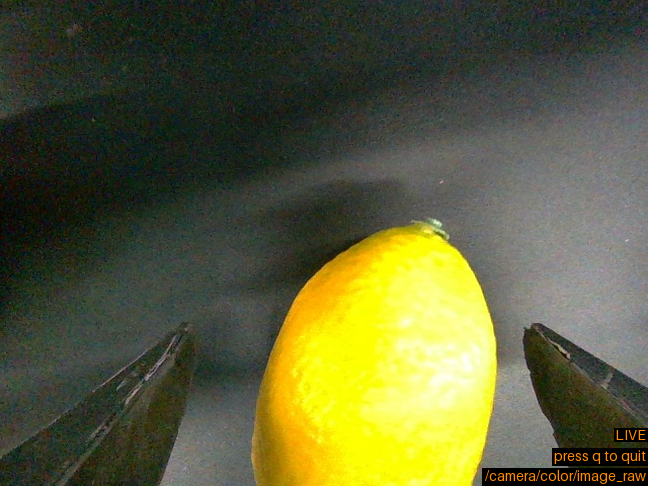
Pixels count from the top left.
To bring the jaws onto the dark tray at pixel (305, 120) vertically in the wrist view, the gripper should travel 4 centimetres up.
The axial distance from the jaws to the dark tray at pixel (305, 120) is 5 centimetres.
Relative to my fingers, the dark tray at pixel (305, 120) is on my left.
